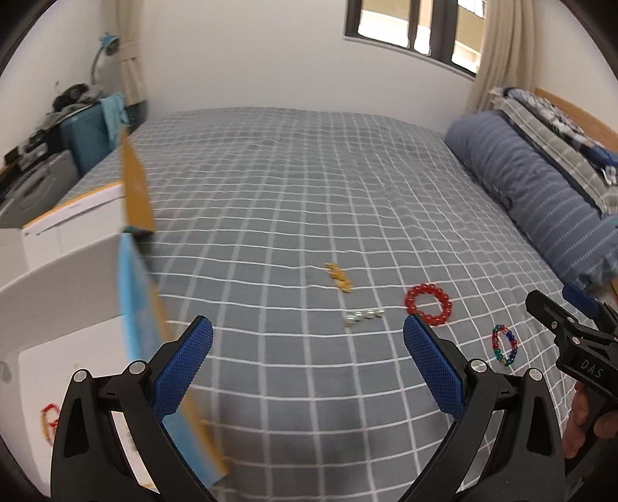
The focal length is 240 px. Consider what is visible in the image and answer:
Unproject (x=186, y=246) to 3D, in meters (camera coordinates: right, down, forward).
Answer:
(-0.196, -0.012, 0.350)

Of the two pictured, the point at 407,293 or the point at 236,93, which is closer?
the point at 407,293

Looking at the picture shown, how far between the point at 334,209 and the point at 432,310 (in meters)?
0.274

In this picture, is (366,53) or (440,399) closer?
(440,399)

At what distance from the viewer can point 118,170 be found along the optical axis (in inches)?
22.58

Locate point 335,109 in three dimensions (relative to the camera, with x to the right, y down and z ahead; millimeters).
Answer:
(133, -671, 952)

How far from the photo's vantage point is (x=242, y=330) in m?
0.255

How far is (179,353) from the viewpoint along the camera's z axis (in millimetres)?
79

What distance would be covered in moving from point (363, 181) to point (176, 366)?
0.600 metres

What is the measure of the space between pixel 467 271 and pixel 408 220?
168 mm

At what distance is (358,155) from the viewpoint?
0.727 metres

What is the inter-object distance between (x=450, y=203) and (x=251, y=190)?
528 mm

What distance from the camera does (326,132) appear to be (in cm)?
81.3

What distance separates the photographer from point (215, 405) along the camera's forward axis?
0.188 m

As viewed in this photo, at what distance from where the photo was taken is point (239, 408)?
190mm

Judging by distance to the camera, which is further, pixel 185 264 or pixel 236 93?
pixel 236 93

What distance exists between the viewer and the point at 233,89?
86.2cm
